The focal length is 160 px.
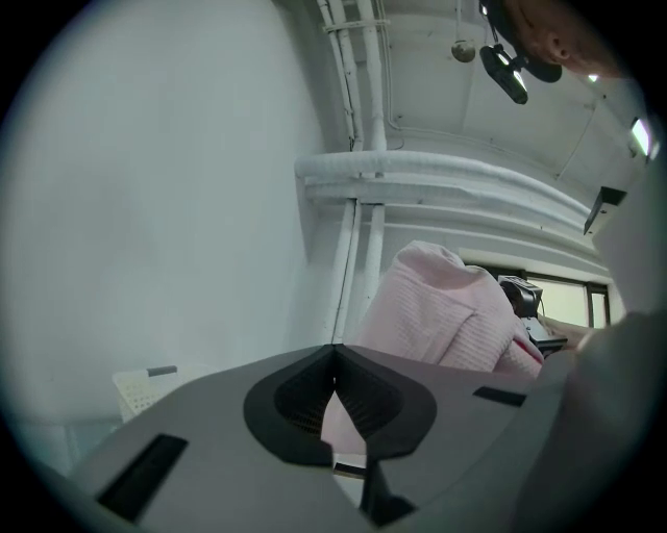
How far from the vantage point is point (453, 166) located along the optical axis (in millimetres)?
635

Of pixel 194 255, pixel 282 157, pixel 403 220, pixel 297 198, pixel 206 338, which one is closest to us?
pixel 194 255

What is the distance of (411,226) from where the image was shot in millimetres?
1170

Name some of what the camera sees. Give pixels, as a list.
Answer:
- basket (141,387)
- pink cloth (439,307)

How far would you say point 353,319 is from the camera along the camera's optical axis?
2.845 feet

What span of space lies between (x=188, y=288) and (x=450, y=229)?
161.5cm

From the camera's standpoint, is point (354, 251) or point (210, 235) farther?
point (354, 251)

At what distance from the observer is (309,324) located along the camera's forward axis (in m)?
1.098

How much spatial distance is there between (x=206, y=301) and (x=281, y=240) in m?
0.512

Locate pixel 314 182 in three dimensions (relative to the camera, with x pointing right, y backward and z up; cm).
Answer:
(-14.1, -102.3, 60.4)

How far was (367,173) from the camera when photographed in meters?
1.021

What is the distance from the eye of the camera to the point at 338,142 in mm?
1521

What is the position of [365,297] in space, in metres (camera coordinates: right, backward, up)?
(0.169, -0.839, -0.160)

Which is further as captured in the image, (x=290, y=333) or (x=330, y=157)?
(x=290, y=333)

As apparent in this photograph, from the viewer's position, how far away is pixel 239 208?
543 mm

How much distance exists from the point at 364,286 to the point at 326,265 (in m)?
0.428

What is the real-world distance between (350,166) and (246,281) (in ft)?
2.684

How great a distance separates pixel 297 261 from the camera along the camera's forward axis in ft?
3.494
